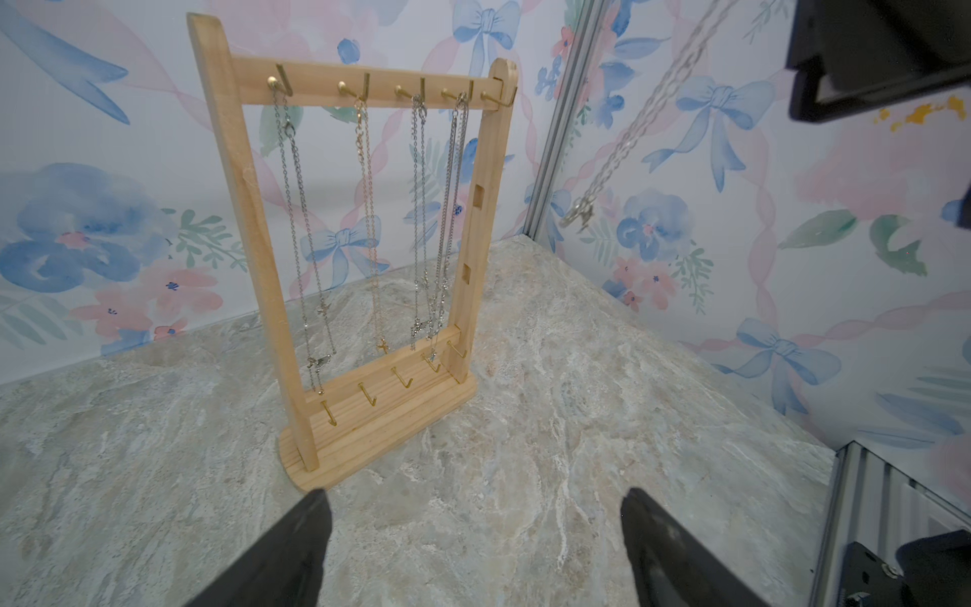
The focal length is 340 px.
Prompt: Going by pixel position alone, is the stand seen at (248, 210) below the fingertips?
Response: No.

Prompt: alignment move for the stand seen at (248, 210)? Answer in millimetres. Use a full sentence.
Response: To face the stand seen at (248, 210) head-on, the hand should translate 142 mm left and 44 mm up.

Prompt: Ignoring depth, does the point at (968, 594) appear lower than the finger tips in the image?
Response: Yes.

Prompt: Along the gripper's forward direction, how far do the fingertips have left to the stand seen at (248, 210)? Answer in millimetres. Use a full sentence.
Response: Ignoring sideways offset, the stand seen at (248, 210) is ahead of the fingertips along the gripper's pointing direction by 151 mm.

